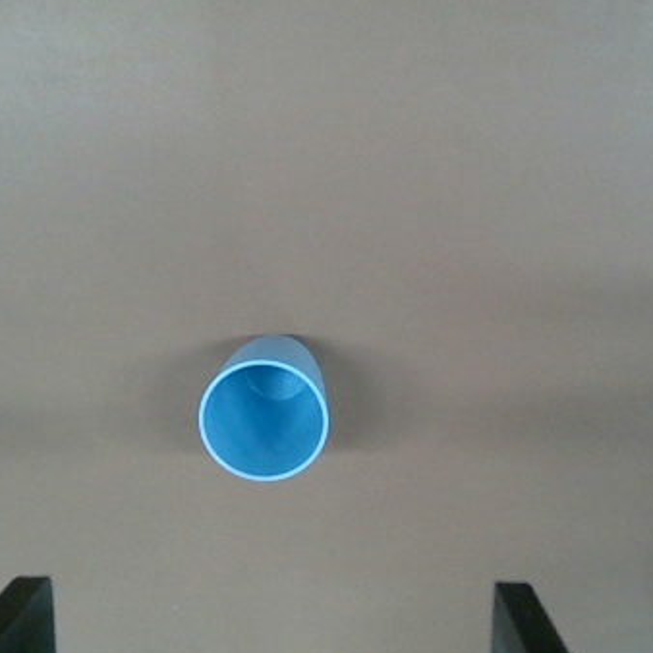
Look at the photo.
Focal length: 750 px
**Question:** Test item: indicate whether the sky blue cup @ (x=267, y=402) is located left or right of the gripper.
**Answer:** left

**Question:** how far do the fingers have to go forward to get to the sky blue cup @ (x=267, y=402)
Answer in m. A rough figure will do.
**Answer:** 0.38 metres

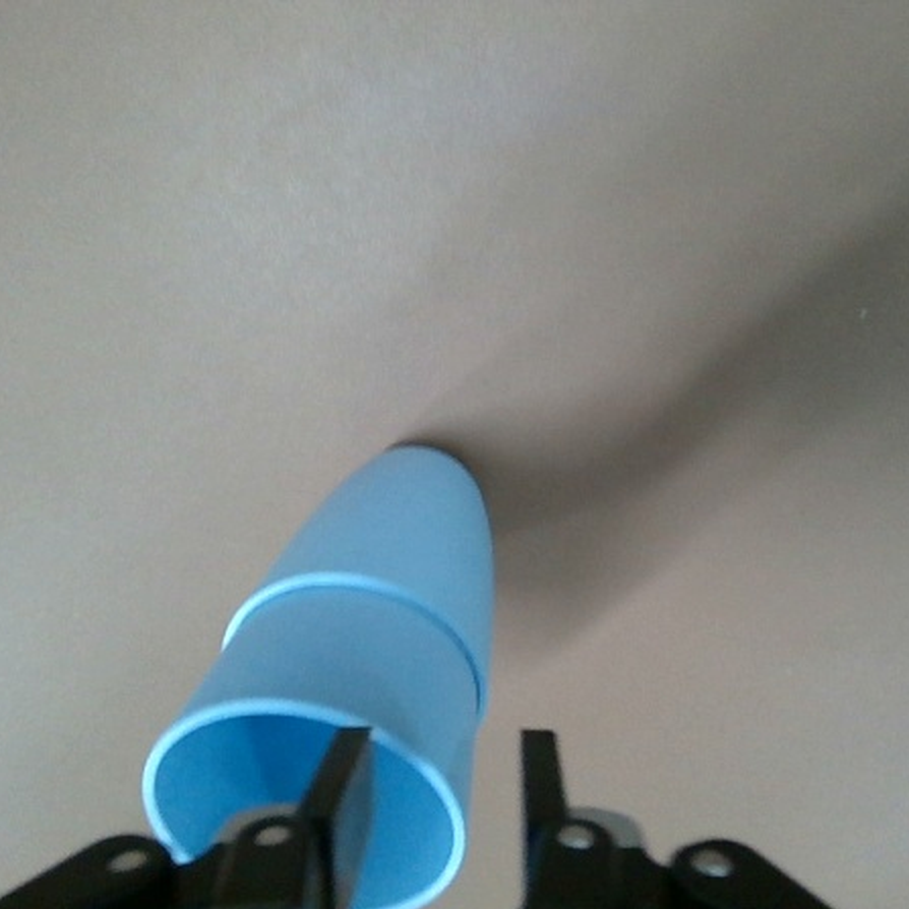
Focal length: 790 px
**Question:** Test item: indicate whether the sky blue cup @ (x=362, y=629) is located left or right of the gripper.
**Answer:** left

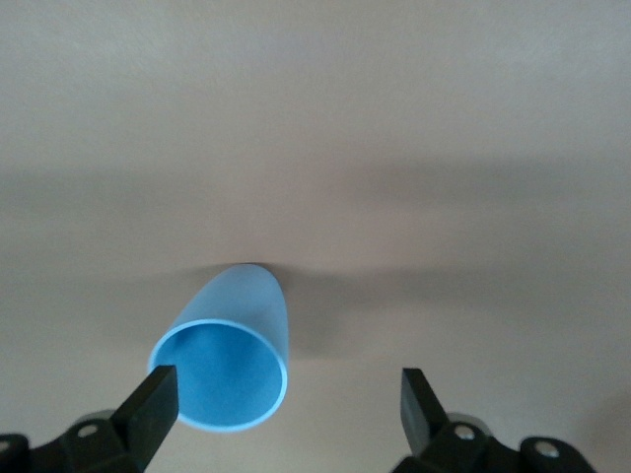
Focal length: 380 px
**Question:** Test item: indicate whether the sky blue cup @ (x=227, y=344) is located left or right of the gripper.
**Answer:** left

